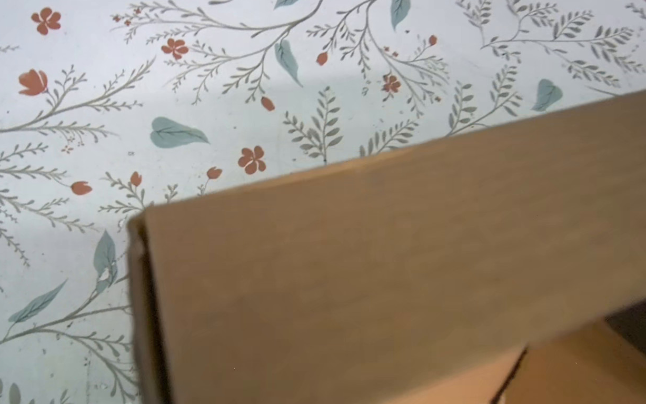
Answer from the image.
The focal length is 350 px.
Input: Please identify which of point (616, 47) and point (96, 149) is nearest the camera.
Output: Should be point (96, 149).
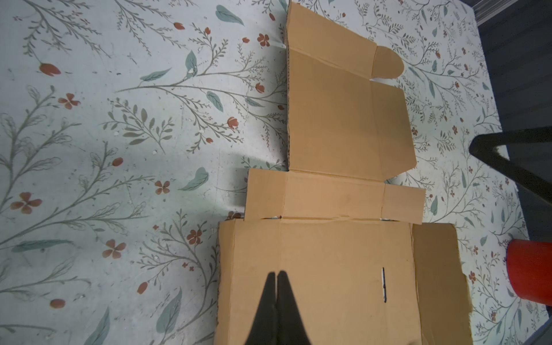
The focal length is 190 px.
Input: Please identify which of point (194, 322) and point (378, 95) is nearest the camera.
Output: Should be point (194, 322).
